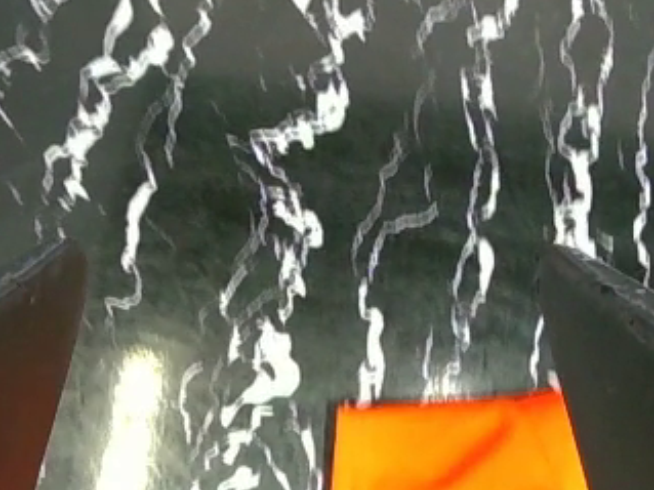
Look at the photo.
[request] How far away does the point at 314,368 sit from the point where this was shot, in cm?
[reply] 44.8
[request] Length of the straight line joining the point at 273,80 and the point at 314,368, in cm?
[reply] 16.4
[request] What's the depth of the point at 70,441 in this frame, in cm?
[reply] 43.7
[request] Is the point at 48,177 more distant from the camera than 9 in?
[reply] Yes.
